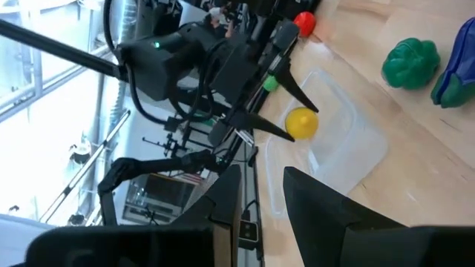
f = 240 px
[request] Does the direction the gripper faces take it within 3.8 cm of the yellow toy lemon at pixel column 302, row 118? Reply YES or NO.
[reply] NO
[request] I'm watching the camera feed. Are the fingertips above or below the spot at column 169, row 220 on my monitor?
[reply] The fingertips appear above the spot at column 169, row 220 in the camera image.
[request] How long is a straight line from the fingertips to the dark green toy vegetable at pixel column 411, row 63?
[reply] 21.7 cm, roughly.
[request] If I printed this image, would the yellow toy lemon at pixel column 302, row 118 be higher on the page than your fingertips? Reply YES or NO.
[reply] YES.
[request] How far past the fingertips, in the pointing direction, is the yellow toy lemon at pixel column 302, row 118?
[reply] It's 19.1 cm.
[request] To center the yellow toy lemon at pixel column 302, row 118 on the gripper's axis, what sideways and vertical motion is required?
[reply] Go 7.2 cm right and 2.9 cm down.
